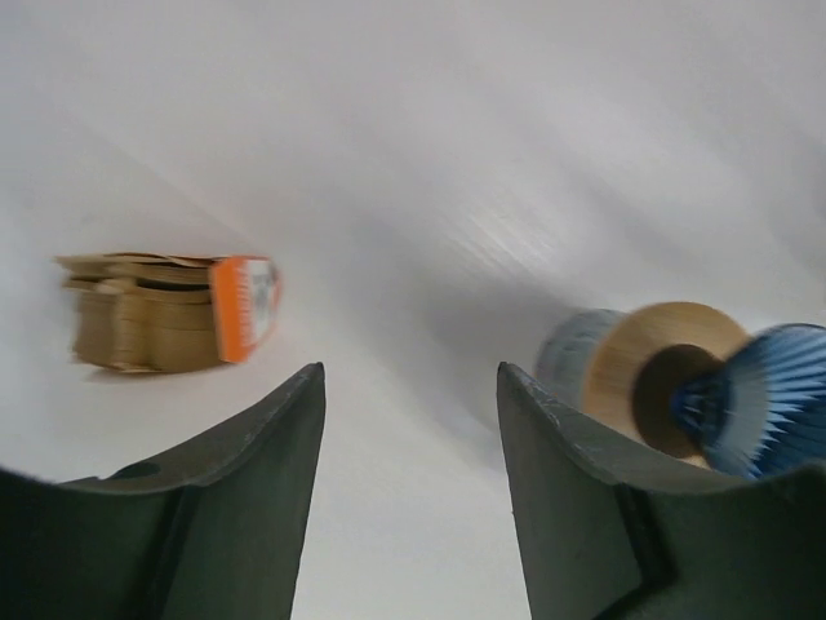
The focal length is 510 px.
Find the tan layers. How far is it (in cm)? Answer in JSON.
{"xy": [130, 309], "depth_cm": 25.0}
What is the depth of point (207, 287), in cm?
25.6
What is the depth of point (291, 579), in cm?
10.9
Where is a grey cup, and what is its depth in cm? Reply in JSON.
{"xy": [574, 355], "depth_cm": 34.0}
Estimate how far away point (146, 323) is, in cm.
25.2
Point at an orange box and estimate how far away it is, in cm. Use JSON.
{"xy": [243, 308], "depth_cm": 24.6}
